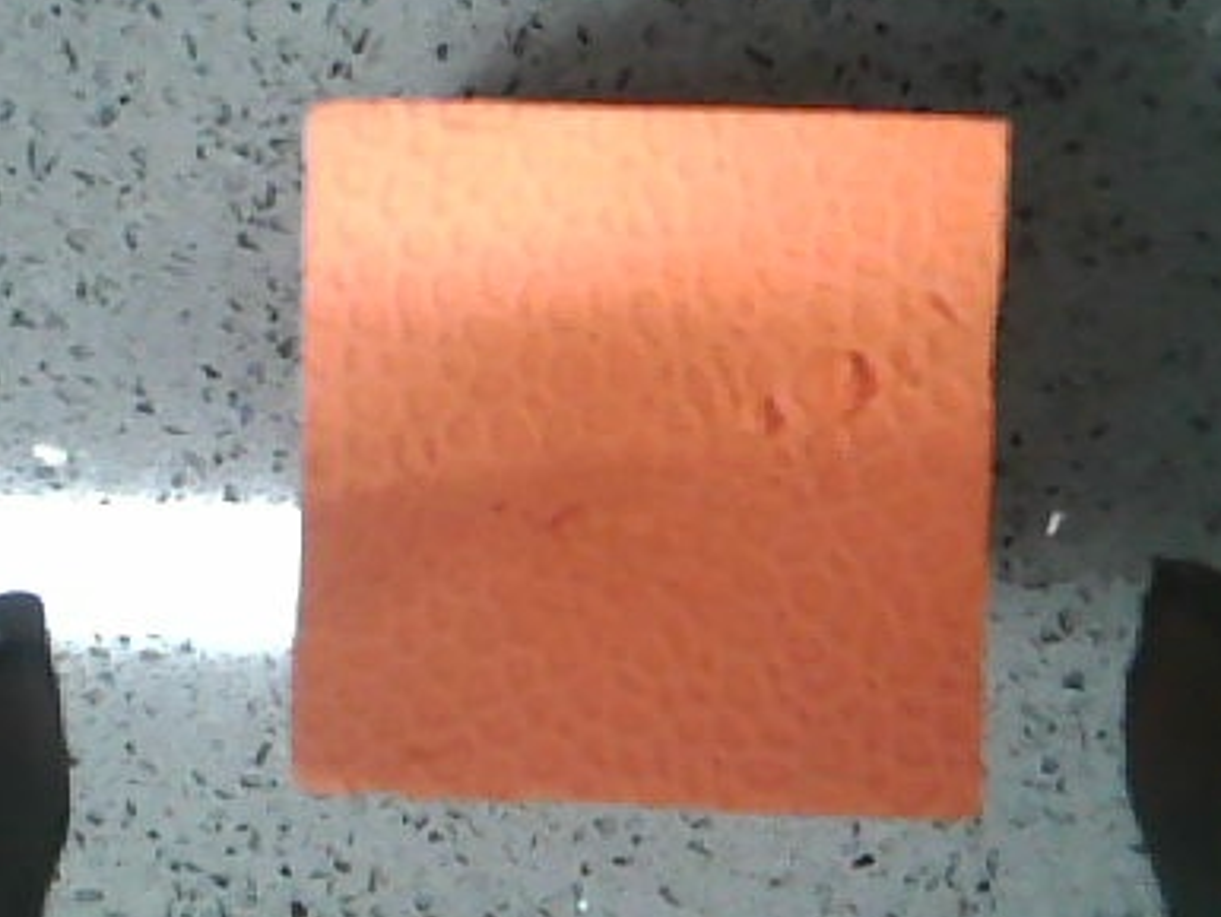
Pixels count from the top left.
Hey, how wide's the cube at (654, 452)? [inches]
approx. 2.3 inches
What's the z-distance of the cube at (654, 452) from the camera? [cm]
approx. 13.3 centimeters
